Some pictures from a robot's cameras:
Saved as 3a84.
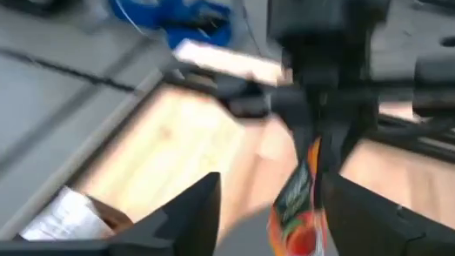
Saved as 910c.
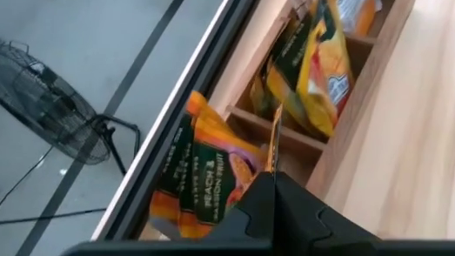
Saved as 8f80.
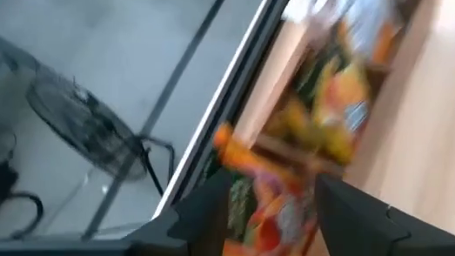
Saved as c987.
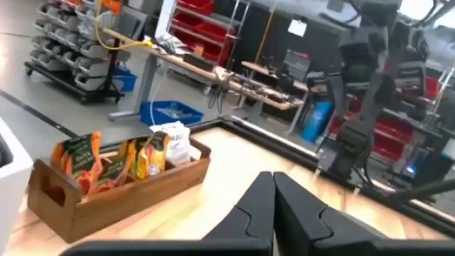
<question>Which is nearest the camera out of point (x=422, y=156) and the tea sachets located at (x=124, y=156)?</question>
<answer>The tea sachets located at (x=124, y=156).</answer>
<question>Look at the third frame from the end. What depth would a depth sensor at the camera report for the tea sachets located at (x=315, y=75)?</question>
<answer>About 5.8 in.</answer>
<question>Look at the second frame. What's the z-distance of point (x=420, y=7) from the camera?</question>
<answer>About 8.7 in.</answer>
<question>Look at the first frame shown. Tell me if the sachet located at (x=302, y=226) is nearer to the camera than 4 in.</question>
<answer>Nope.</answer>
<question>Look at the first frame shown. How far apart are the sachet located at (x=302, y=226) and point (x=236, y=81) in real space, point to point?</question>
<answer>About 5.0 in.</answer>
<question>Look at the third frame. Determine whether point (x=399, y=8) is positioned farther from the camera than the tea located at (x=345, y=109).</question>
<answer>Yep.</answer>
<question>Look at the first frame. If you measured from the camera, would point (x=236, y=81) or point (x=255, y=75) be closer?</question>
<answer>Point (x=236, y=81).</answer>
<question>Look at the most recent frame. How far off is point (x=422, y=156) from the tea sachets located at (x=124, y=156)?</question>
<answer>About 169.0 in.</answer>
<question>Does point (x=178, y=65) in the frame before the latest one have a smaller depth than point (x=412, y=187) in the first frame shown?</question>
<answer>Nope.</answer>
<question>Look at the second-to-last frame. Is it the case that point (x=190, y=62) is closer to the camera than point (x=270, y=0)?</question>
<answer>Nope.</answer>
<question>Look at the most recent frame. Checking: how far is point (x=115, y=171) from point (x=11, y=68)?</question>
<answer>About 141.6 in.</answer>
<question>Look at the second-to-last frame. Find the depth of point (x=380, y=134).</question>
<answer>About 8.0 in.</answer>
